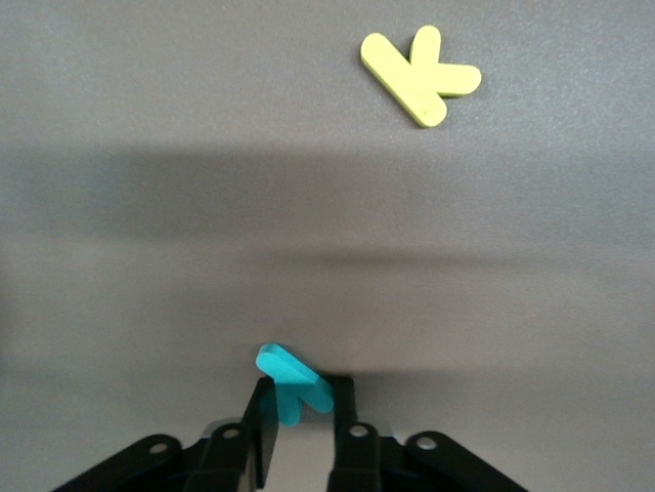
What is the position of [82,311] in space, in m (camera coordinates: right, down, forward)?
(-0.096, 0.023, 0.151)

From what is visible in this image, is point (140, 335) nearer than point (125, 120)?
No

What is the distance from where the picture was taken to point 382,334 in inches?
5.82

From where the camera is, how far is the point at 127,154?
13.5 centimetres

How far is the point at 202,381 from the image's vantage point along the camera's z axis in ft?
0.515

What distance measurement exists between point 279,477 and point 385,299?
92 mm

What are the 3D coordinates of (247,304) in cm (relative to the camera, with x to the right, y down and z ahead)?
(-3.1, 2.0, 14.7)

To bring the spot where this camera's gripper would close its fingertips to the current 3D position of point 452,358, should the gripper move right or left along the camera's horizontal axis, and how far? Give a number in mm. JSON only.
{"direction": "right", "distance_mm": 56}

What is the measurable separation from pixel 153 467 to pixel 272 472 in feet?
0.259

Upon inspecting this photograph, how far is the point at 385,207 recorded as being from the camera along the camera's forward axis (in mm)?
135

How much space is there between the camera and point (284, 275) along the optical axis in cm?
14.3

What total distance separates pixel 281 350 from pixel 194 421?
2.05 inches

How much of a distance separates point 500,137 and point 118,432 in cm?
18.7

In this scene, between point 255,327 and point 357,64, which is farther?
point 255,327

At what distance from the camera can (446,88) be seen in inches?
4.71

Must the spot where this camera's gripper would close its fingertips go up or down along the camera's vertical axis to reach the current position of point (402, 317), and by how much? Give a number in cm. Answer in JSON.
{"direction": "up", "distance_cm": 3.8}

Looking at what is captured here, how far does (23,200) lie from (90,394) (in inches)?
3.16

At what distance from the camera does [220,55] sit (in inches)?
4.92

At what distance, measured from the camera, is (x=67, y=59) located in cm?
12.7

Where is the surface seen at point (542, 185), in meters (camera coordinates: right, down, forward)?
(0.070, -0.022, 0.131)

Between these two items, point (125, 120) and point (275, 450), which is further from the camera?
point (275, 450)

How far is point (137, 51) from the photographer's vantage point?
4.95 inches

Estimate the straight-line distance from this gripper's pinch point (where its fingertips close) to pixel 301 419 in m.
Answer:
0.008

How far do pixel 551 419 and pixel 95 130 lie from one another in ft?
0.651

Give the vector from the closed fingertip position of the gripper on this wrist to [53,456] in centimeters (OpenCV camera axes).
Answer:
(-11.0, 2.7, 0.6)
